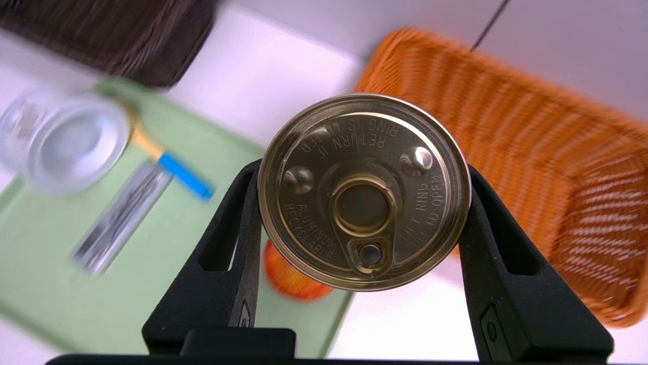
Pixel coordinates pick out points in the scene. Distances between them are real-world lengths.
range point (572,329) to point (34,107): 14.8 inches
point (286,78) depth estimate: 16.2 inches
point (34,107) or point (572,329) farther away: point (34,107)
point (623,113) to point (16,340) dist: 24.5 inches
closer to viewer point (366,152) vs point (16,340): point (366,152)
